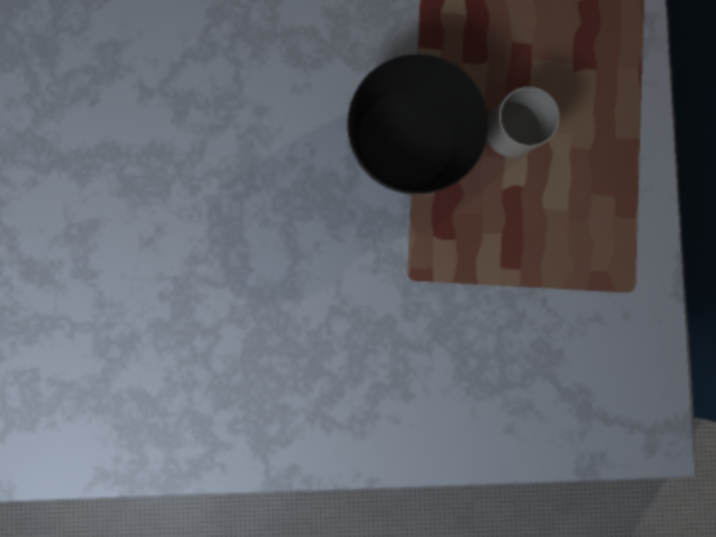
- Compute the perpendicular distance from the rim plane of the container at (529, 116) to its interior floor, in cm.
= 7.0
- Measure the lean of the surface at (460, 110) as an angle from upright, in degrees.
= 18
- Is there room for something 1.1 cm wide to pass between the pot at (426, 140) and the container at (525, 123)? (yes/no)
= yes
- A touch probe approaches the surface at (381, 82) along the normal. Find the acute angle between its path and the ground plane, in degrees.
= 15
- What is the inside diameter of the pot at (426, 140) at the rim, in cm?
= 15.6
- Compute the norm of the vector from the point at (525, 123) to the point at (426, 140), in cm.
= 12.2
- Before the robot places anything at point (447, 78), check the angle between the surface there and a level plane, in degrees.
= 78
